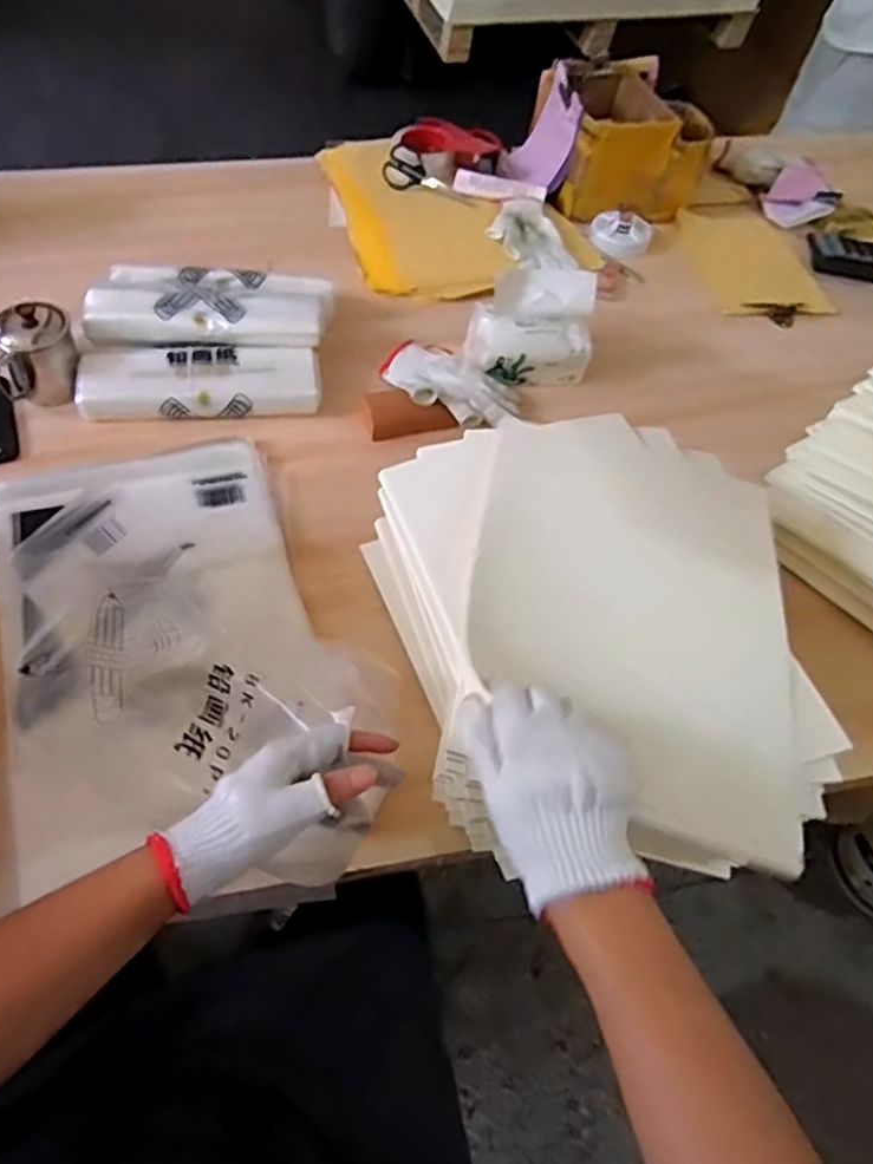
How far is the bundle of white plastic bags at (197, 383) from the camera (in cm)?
88.1
